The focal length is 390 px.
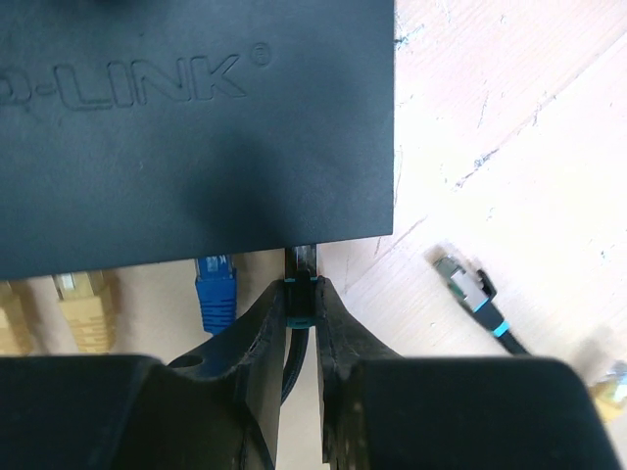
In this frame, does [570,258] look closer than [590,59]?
No

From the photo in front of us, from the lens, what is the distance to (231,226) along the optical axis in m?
0.117

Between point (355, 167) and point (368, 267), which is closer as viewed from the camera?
point (355, 167)

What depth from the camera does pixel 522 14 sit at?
128mm

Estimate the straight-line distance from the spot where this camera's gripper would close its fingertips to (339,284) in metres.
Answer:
0.015

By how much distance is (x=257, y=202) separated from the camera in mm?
115

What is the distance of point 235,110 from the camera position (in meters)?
0.105

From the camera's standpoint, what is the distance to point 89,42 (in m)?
0.094

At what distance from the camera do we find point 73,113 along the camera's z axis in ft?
0.327

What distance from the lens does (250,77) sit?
0.103 m

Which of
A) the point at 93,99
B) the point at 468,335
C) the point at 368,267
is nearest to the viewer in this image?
the point at 93,99

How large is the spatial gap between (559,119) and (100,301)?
178 mm

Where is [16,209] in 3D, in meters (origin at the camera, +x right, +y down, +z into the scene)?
(-0.082, -0.008, 0.105)

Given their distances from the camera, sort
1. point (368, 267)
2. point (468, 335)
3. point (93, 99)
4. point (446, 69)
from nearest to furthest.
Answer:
point (93, 99) < point (446, 69) < point (368, 267) < point (468, 335)

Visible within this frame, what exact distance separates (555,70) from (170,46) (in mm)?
129

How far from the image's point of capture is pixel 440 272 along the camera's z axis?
0.157 meters

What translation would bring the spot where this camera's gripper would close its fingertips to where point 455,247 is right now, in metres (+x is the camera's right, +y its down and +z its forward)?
(0.062, -0.015, 0.007)

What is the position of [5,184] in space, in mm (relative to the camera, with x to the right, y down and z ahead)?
(-83, -14, 103)

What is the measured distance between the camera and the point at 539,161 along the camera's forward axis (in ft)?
0.487

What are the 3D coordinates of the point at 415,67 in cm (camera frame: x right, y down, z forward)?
(3.3, -5.7, 12.8)

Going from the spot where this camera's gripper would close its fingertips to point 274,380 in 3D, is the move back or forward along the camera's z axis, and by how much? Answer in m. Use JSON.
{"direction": "back", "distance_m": 0.052}

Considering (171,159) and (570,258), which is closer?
(171,159)

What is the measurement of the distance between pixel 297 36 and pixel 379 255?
0.083 metres

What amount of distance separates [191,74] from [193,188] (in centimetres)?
3.0

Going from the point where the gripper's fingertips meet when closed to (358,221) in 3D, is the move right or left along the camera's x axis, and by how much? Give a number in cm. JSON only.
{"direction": "right", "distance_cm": 1.9}

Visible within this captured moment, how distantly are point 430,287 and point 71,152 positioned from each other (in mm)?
135

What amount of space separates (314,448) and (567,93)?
0.185 metres
